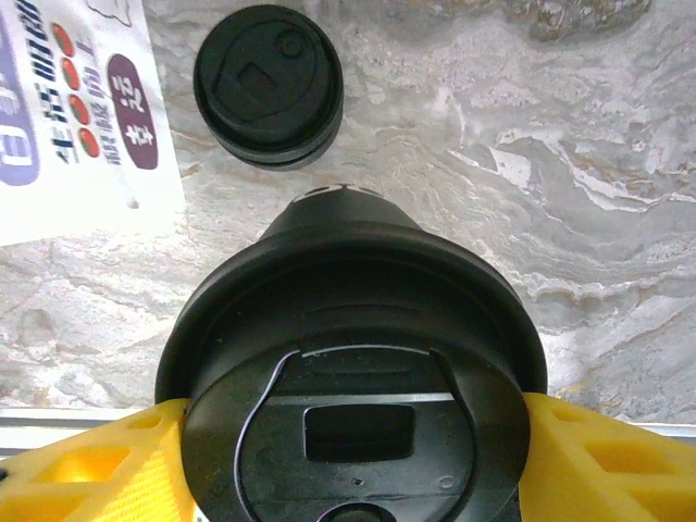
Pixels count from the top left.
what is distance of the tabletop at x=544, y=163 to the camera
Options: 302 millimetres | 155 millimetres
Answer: 302 millimetres
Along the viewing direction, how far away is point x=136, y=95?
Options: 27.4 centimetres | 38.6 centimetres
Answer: 27.4 centimetres
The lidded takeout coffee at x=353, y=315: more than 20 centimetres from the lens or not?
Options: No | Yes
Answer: No
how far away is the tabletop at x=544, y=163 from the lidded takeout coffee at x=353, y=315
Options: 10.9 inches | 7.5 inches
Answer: 10.9 inches
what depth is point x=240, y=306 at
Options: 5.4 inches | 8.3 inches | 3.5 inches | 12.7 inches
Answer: 3.5 inches
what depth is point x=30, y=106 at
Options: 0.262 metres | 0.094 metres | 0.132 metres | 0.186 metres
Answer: 0.186 metres
